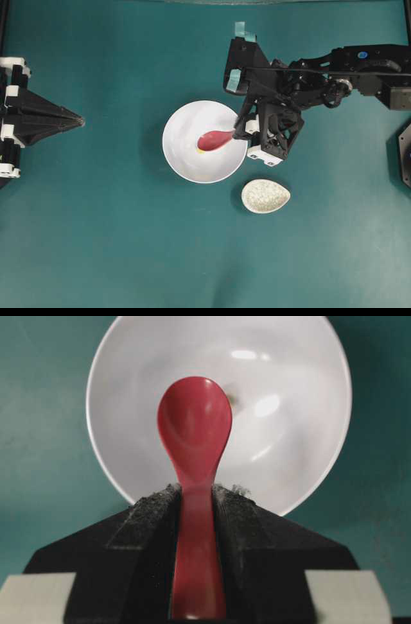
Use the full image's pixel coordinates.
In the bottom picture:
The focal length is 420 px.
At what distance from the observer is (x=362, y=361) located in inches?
10.86

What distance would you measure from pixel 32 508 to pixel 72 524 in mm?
39

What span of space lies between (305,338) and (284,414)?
0.05m

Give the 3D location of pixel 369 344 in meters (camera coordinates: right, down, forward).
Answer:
(0.110, -0.087, 0.274)

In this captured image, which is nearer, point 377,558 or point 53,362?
point 377,558

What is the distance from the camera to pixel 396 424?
273mm

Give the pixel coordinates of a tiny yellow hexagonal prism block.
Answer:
[232,399]

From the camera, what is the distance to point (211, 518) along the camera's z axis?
0.15 metres

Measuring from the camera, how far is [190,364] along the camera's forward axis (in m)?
0.29

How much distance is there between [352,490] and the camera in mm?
281

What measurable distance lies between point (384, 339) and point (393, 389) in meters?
0.03

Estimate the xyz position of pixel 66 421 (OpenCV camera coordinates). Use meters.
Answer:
(-0.109, -0.043, 0.331)

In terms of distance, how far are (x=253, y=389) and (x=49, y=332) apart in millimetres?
172

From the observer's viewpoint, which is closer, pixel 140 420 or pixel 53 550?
pixel 53 550

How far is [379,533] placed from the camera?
0.912 feet

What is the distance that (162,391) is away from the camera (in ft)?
0.93

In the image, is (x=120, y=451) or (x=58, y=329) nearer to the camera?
(x=120, y=451)

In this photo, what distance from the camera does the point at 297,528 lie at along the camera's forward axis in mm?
102
